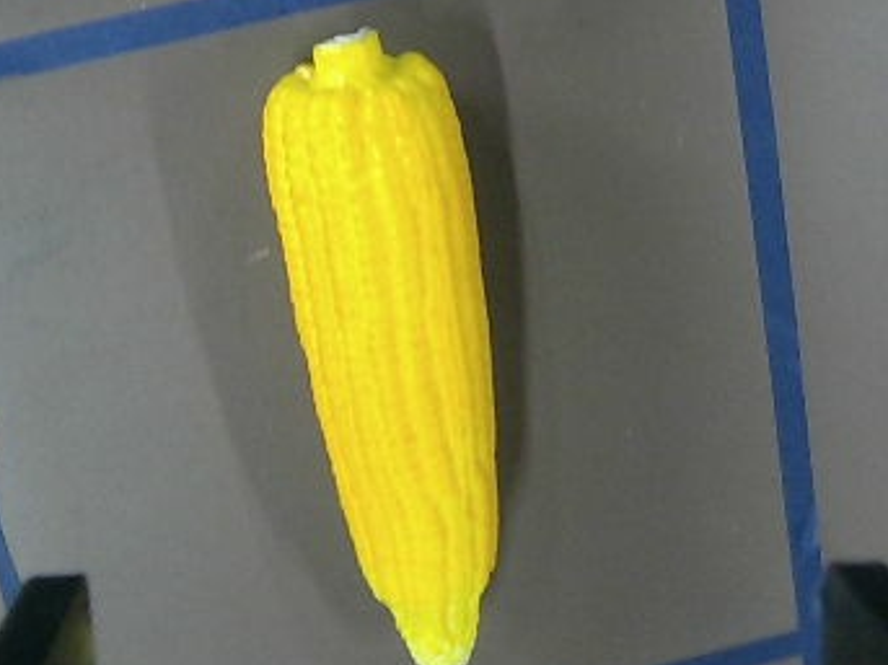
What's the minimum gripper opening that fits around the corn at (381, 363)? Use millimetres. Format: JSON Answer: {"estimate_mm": 48}
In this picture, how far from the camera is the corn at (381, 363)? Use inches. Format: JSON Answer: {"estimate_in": 11.8}
